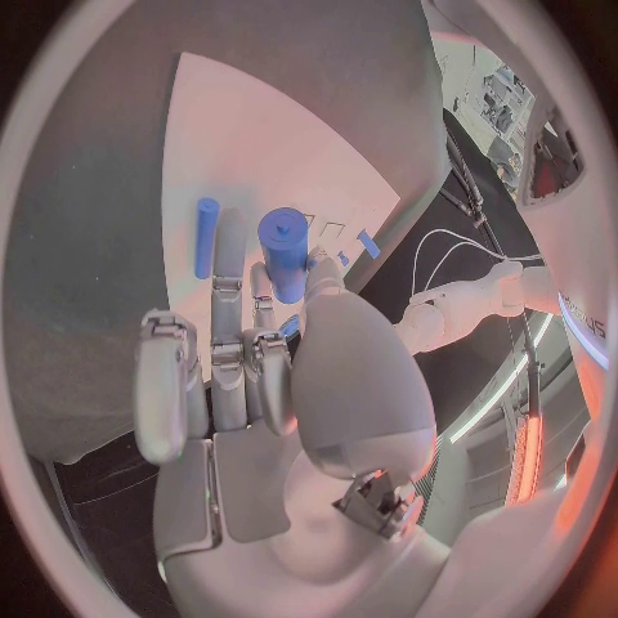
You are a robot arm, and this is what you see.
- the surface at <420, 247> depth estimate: 64 cm
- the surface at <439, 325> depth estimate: 30 cm
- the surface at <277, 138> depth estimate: 10 cm
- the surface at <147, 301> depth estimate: 11 cm
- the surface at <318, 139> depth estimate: 11 cm
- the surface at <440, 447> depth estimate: 136 cm
